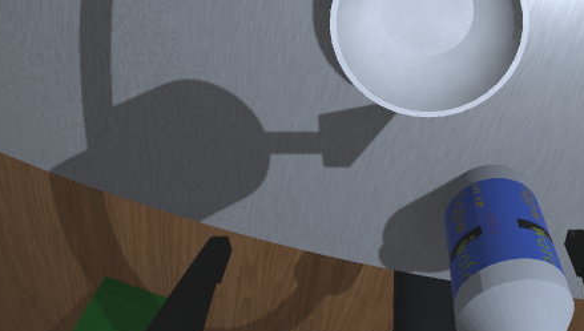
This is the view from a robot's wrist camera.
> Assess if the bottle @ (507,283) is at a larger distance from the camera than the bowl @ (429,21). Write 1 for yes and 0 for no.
0
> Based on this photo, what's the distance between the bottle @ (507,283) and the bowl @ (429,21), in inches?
about 5.3in
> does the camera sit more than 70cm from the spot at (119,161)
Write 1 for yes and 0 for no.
0
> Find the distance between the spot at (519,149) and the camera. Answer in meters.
about 0.265m
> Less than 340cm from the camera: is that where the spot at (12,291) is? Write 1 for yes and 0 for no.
1
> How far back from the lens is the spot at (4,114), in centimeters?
about 33.5cm
